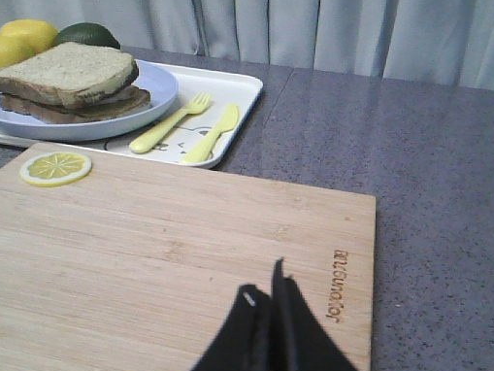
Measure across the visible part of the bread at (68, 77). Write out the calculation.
Physical span ≈ 12.0 cm
Endpoints: (21, 97), (126, 53)
Span in the image = √((126 - 21)² + (97 - 53)²) = 114 px
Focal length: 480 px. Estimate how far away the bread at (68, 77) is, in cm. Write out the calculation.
Distance = focal length · physical span / span in the image = 480 · 12.0 / 114 = 50.5 cm
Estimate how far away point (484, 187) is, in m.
0.479
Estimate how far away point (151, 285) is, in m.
0.317
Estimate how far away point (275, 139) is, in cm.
54.5
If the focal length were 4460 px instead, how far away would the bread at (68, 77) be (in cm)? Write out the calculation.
Distance = focal length · physical span / span in the image = 4460 · 12.0 / 114 = 469.5 cm
